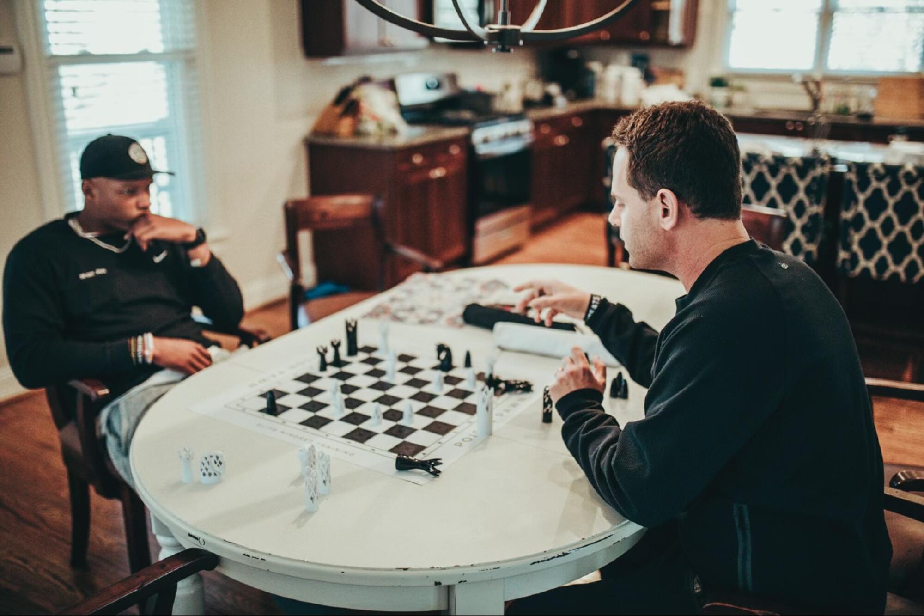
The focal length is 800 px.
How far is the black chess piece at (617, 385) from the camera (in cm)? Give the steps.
Edges: (618, 371), (618, 398)
True size ≈ 6.1 cm
Size in pixels = 398 − 371 = 27 px
Depth = focal length × true size ÷ size in pixels = 800 × 6.1 ÷ 27 = 180.7 cm
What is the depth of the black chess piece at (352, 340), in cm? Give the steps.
Edges: (351, 319), (352, 356)
True size ≈ 9.6 cm
Size in pixels = √((352 − 351)² + (356 − 319)²) = 37 px
Depth = focal length × true size ÷ size in pixels = 800 × 9.6 ÷ 37 = 207.6 cm
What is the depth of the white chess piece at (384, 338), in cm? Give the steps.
Edges: (384, 321), (384, 355)
True size ≈ 8.8 cm
Size in pixels = 355 − 321 = 34 px
Depth = focal length × true size ÷ size in pixels = 800 × 8.8 ÷ 34 = 207.1 cm
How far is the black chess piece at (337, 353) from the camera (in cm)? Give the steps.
Edges: (337, 339), (337, 367)
True size ≈ 7.0 cm
Size in pixels = 367 − 339 = 28 px
Depth = focal length × true size ÷ size in pixels = 800 × 7.0 ÷ 28 = 200.0 cm
